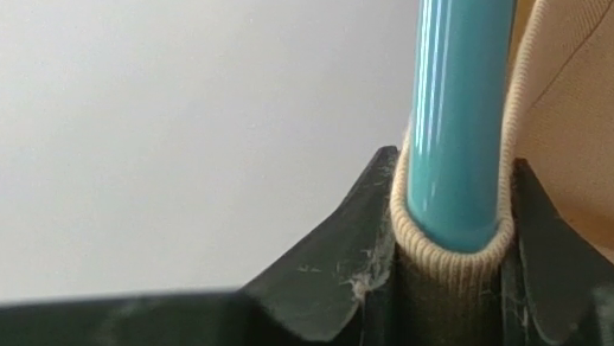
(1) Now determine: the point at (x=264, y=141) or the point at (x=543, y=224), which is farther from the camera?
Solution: the point at (x=264, y=141)
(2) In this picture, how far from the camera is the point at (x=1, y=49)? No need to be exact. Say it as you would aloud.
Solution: seventy-five centimetres
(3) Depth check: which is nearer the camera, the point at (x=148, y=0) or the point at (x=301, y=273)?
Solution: the point at (x=301, y=273)
